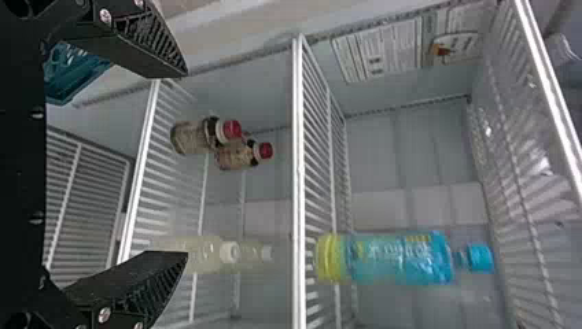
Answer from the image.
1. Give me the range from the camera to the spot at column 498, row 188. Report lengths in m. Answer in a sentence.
The spot at column 498, row 188 has a depth from the camera of 0.523 metres.
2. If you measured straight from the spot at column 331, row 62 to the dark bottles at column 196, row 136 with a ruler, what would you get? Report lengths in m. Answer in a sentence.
distance from the spot at column 331, row 62 to the dark bottles at column 196, row 136 is roughly 0.278 metres
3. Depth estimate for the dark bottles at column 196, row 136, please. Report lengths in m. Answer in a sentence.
Measured from the camera, the dark bottles at column 196, row 136 is 0.532 metres away.
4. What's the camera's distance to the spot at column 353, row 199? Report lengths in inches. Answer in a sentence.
Seen from the camera, the spot at column 353, row 199 lies at a depth of 26.9 inches.
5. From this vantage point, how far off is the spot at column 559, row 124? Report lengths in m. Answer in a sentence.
Relative to the camera, the spot at column 559, row 124 sits at a depth of 0.291 metres.
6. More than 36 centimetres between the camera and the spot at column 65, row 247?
yes
